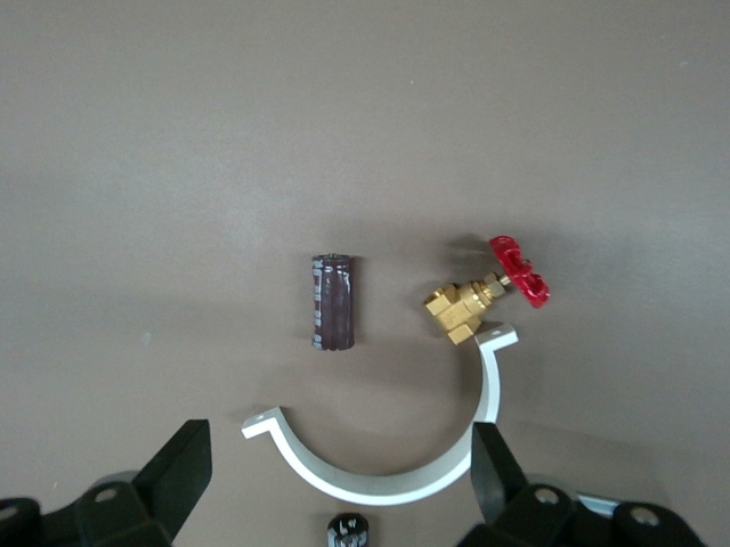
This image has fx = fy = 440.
- Looking at a see-through print of this image from behind, is the dark brown electrolytic capacitor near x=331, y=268 to the right or left of the red valve near x=518, y=268?
- Right.
- Keeping the brass valve near x=457, y=307 visible while masking the dark brown electrolytic capacitor, from which side of the image should a card slide in: right or left?
- Left.
- If this image were a map with north pointing down, which of the red valve near x=518, y=268 or the white curved bracket would lie further north?
- The white curved bracket.
